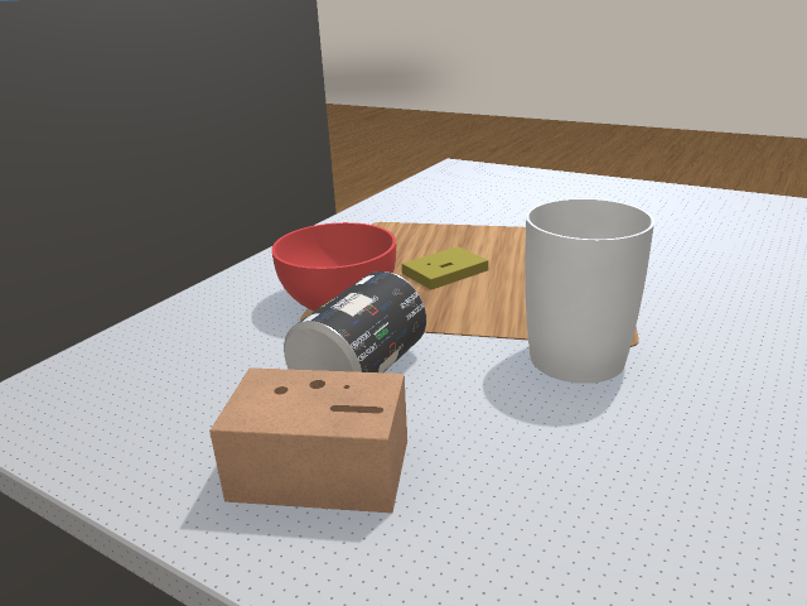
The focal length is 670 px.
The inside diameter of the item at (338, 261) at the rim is 0.117 m.
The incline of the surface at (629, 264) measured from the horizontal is 89 deg.
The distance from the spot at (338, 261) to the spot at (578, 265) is 0.314 m.
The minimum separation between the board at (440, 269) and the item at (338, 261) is 0.035 m.
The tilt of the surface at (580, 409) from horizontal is 0 deg.
